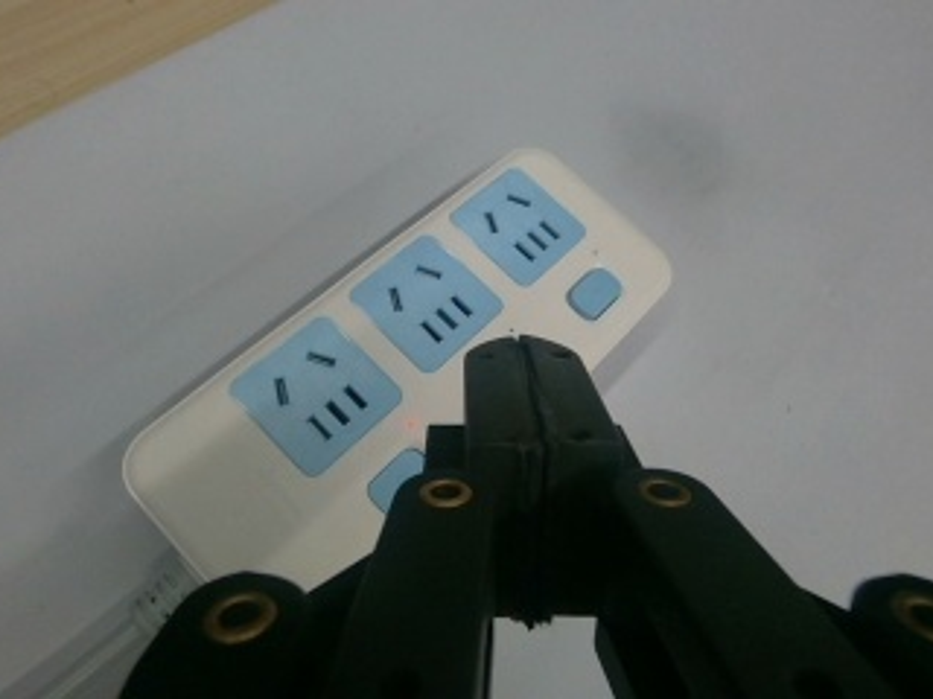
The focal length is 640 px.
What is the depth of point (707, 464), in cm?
21.7
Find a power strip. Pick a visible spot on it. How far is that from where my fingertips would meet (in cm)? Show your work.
Where the fingertips would meet: pixel (511, 391), depth ≈ 11.4 cm
Power strip: pixel (266, 470), depth ≈ 16.0 cm
Forward = object depth - fingertip depth = 16.0 - 11.4 = 4.6 cm
Right of the fingertips ≈ -5.8 cm
Down from the fingertips ≈ 2.3 cm
Distance = √(forward² + right² + down²) = √(4.6² + (-5.8)² + 2.3²) = 7.8 cm
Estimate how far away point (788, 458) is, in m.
0.223
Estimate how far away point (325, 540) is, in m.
0.157
